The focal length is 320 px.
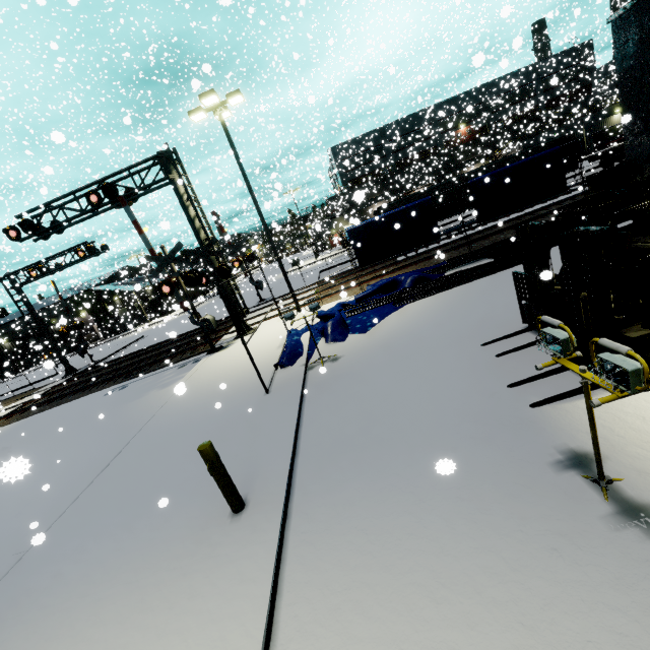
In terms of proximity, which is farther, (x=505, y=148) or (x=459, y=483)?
(x=505, y=148)

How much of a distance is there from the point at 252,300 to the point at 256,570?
1144 inches

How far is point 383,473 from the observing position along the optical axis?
15.1 ft

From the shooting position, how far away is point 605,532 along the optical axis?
298 cm

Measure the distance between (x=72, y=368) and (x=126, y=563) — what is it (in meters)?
29.0

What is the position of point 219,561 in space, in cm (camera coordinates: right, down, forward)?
(-131, 295, 406)

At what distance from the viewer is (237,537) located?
14.1 ft

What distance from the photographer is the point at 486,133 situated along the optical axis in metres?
51.2

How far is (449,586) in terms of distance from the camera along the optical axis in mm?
3035

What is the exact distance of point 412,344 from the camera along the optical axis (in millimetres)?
8328

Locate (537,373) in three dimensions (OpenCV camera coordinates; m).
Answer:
(3.58, 0.81, 5.46)

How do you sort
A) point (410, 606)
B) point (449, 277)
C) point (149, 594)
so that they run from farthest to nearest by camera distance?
point (449, 277)
point (149, 594)
point (410, 606)

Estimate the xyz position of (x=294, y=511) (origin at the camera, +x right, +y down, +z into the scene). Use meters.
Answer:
(-0.44, 2.62, 4.57)

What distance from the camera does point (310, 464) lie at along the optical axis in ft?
17.7

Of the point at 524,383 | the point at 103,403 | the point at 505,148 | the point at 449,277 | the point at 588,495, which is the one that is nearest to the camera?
the point at 588,495

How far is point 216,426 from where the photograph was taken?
25.3ft

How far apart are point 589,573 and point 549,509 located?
0.63 m

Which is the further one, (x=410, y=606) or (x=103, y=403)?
(x=103, y=403)

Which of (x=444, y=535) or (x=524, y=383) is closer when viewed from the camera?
(x=444, y=535)

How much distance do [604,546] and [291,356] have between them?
7992 mm

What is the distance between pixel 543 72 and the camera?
160ft

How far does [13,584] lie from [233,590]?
4.24 metres

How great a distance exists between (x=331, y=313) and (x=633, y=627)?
34.3 ft
